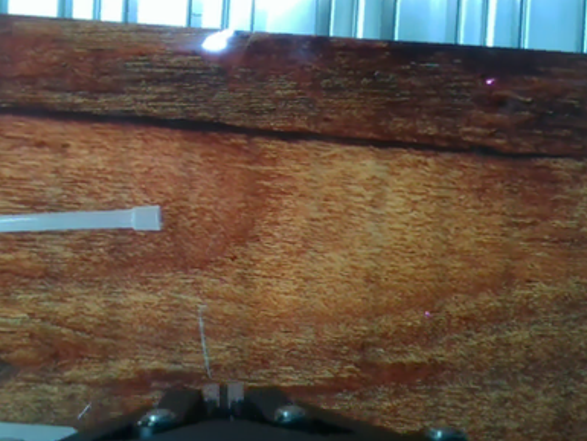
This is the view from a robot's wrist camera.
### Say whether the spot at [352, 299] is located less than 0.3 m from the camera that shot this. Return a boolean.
False

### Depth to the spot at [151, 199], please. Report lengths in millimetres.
408 mm.

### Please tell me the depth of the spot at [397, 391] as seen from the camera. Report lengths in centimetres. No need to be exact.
42 cm.

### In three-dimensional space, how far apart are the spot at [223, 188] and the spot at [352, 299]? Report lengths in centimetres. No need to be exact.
10 cm.

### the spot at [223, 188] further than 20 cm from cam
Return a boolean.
True

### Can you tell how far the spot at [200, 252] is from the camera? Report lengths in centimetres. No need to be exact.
41 cm.

